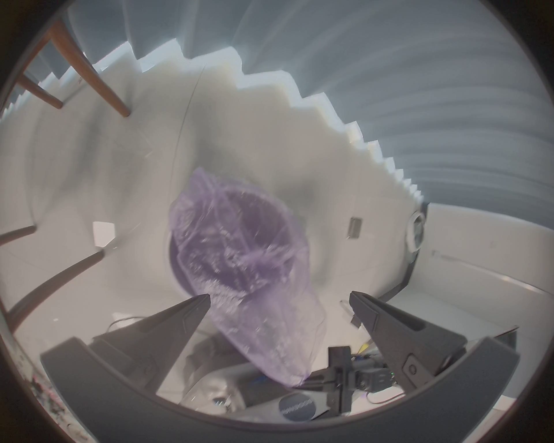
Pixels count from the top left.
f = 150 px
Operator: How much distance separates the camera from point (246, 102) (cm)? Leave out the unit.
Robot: 40.2
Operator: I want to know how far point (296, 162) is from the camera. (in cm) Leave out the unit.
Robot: 52.0
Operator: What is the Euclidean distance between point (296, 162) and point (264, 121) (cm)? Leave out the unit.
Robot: 18.1
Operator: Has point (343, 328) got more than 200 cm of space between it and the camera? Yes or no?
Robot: No.
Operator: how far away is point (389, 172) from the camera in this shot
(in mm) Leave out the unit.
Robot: 829
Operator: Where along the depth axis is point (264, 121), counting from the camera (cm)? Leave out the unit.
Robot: 44.1
